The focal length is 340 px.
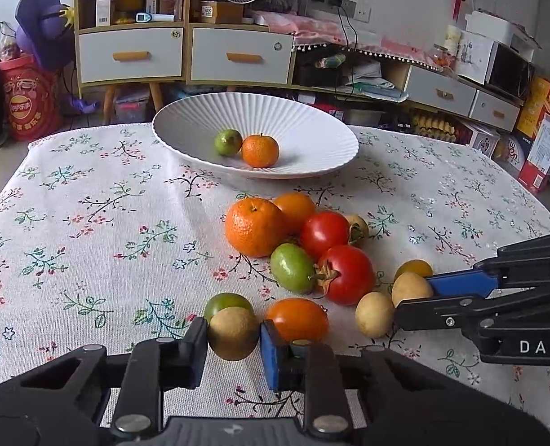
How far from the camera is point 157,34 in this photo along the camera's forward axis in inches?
36.70

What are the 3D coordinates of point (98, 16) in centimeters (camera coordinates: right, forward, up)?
(-55.4, 84.6, 71.1)

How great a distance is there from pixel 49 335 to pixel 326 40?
124.7cm

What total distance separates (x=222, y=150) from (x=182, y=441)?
0.292 m

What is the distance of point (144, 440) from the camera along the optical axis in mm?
49

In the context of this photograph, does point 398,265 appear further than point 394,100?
No

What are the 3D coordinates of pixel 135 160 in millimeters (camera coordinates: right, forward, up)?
(-142, 320, 66)

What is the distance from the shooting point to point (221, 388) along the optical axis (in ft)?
0.507

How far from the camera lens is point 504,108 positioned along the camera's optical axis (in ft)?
4.884

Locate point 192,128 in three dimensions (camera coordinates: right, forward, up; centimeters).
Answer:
(-8.5, 34.2, 10.3)

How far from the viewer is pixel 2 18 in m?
0.827

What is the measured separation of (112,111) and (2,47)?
0.550 metres

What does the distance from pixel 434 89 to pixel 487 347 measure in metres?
1.540

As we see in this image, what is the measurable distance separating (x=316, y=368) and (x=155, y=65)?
1.157 m

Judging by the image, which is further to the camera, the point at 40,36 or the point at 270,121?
the point at 40,36

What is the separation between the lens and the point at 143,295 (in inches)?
7.55

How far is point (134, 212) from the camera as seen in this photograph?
25.4 cm

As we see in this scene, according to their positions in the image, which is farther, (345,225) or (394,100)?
(394,100)

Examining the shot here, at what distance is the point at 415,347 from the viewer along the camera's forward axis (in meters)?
0.194

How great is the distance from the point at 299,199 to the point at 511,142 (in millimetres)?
2105

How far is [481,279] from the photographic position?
0.571 ft

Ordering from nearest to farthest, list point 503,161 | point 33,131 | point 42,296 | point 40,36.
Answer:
point 42,296 → point 40,36 → point 33,131 → point 503,161

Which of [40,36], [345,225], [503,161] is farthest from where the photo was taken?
[503,161]
